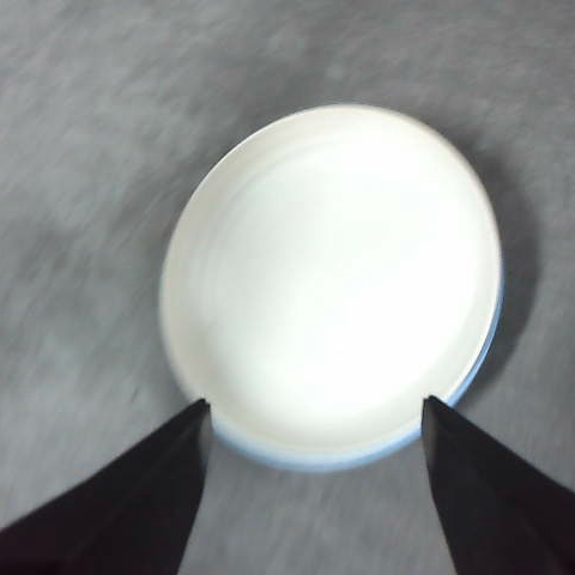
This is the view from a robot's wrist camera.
Is it a move to the right to line the TCP up with the white plate seen at (332, 278)?
Answer: Yes
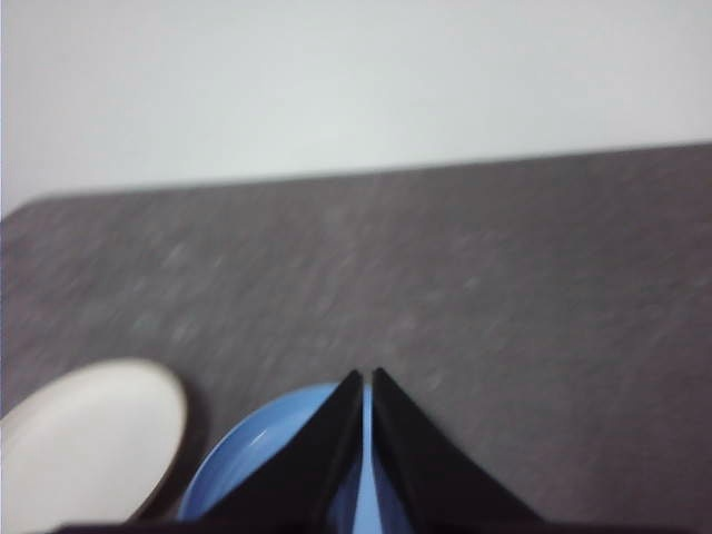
Is it a move to the right to line the TCP up with the blue plate seen at (265, 431)?
Answer: No
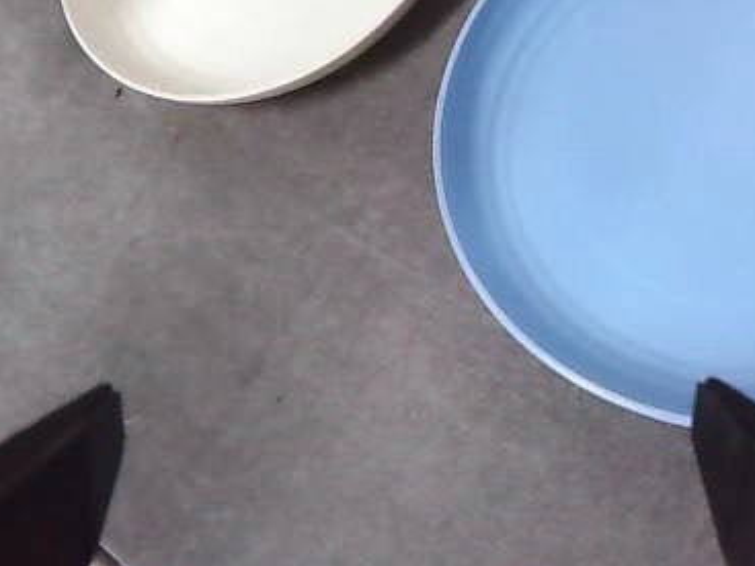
Is it a move to the right to line the TCP up with the blue plate seen at (741, 146)?
Answer: Yes
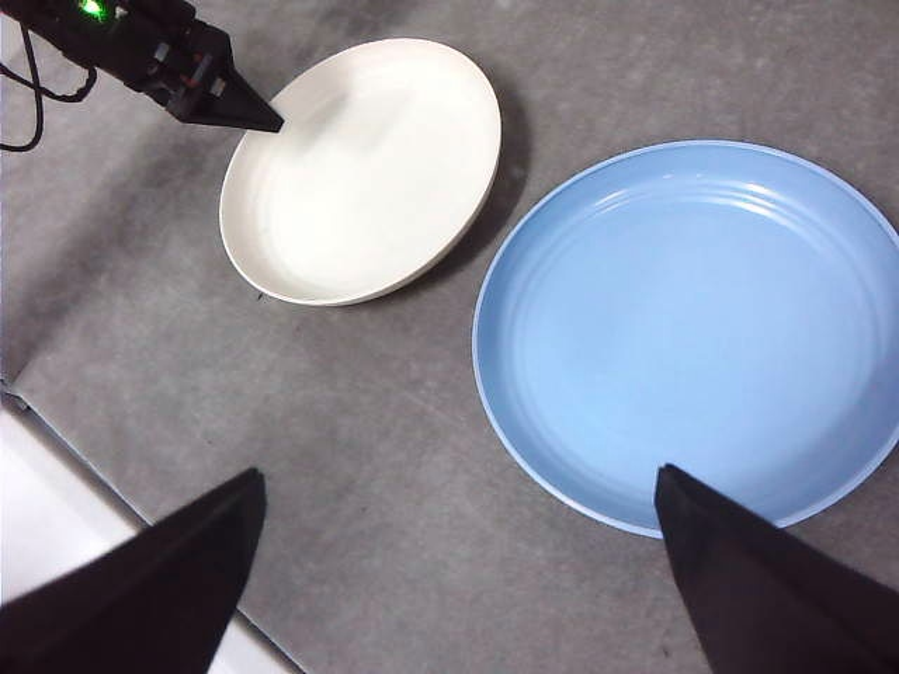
Is it a move to the right to line the TCP up with the blue plate seen at (688, 309)?
Answer: Yes
